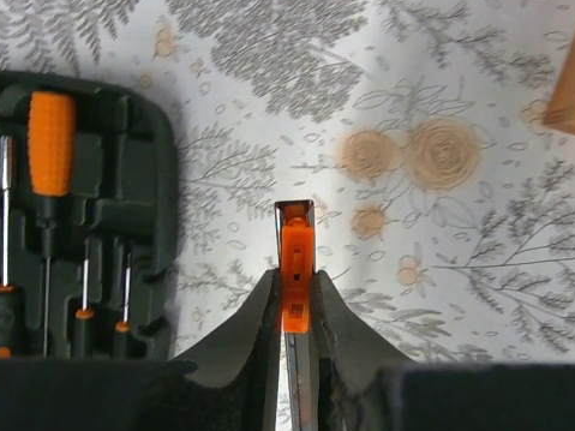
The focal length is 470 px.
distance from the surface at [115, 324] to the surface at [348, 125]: 19.1 cm
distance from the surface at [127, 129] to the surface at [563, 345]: 27.8 cm
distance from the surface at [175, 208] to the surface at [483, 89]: 18.6 cm
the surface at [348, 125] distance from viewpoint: 26.9 cm
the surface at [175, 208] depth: 28.5 cm
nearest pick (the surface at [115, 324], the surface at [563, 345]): The surface at [563, 345]
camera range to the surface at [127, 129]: 28.1 cm
